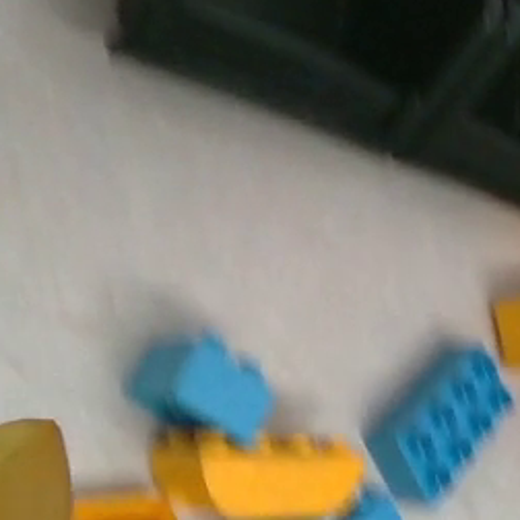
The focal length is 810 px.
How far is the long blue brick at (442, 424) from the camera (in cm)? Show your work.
Real span ≈ 3.4 cm
Opposite edges: (407, 392), (474, 453)
Apparent span = √((474 - 407)² + (453 - 392)²) = 91 px
Distance from the camera = focal length · real span / apparent span = 810 · 3.4 / 91 = 30.3 cm
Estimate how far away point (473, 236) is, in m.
0.38
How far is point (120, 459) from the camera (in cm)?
24.5
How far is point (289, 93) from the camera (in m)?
0.28
